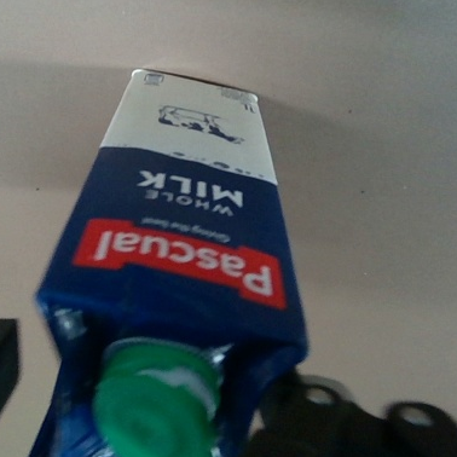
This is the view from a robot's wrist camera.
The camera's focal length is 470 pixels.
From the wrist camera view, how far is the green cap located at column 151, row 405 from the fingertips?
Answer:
About 5.3 centimeters from the green cap located at column 151, row 405.
